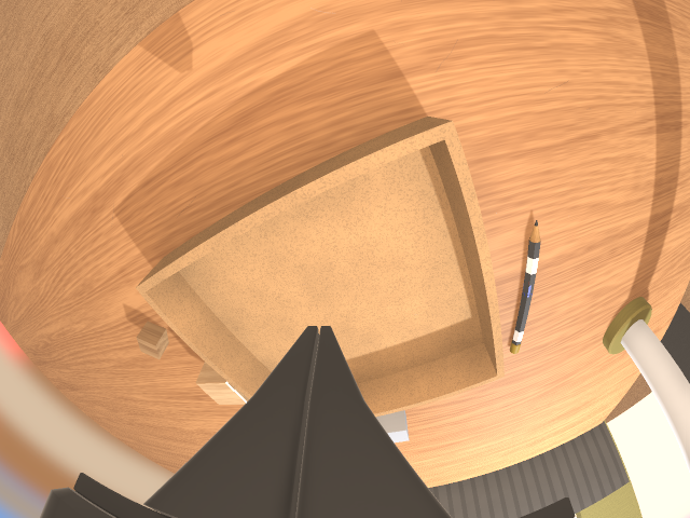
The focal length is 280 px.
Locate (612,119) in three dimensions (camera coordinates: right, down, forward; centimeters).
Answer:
(20.6, -10.7, 12.1)

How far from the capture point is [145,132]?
0.464ft

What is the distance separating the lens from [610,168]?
5.57 inches

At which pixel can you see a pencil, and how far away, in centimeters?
(527, 288), 19.2 centimeters

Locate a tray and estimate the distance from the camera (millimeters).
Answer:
(348, 273), 194 millimeters

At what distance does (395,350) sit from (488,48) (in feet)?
0.795

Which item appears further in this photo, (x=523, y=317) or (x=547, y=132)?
(x=523, y=317)

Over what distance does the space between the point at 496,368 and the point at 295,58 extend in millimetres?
263

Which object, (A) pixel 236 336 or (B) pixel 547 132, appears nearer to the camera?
(B) pixel 547 132

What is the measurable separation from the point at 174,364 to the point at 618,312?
0.557 meters

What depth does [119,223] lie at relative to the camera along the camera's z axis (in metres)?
0.178

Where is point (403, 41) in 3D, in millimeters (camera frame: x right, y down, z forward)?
(32, -120, 117)

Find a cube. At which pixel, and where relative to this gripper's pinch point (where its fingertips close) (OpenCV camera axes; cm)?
(153, 340), offset (-18.2, 5.2, 12.9)

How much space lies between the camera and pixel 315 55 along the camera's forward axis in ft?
0.405

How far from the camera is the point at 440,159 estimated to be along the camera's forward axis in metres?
0.134

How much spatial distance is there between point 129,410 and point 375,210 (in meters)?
0.629

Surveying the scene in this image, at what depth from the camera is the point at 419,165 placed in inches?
6.02

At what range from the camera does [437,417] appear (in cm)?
31.7

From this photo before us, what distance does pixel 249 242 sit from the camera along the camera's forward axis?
0.182m

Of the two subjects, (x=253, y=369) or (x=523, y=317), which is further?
(x=253, y=369)
